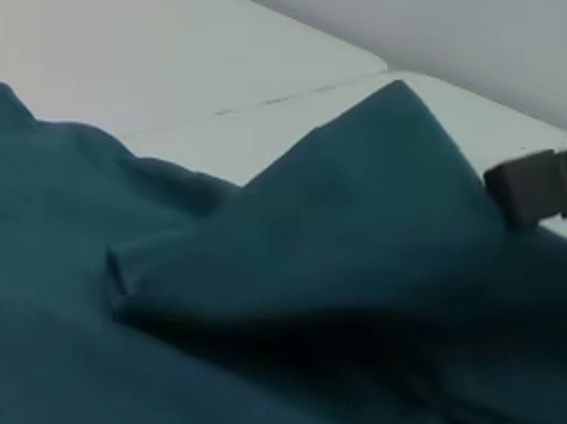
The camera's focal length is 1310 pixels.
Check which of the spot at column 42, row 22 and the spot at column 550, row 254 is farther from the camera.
The spot at column 42, row 22.
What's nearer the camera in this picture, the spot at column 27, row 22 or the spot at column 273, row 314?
The spot at column 273, row 314.
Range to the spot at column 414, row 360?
Approximately 457 mm.
